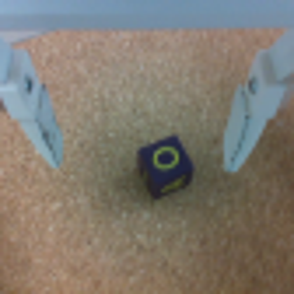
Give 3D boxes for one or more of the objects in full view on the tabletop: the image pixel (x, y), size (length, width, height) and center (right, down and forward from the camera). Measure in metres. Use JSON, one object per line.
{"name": "dark purple cube", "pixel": [166, 166], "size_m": [0.038, 0.035, 0.036], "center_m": [0.015, 0.020, 0.311]}

